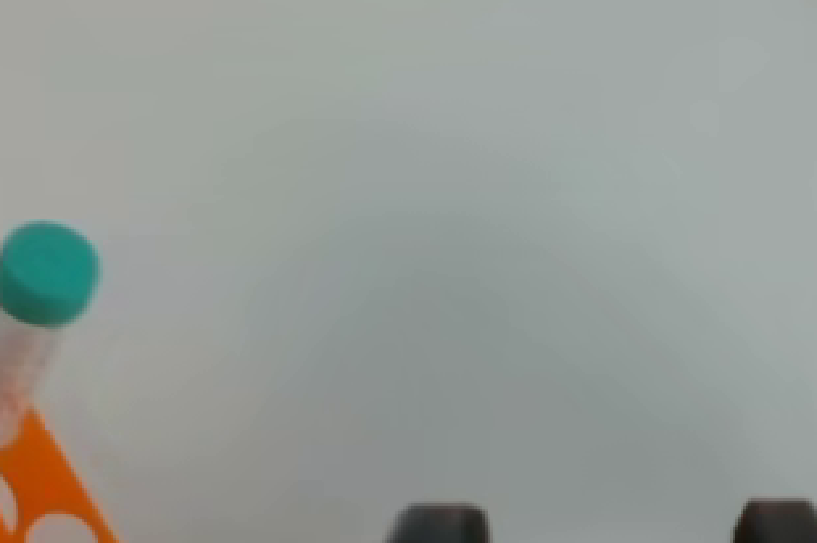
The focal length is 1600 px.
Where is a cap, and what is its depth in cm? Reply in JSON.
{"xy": [43, 278], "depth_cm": 31.5}
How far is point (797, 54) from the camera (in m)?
0.739
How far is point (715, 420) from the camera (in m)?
0.562
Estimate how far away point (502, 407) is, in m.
0.517
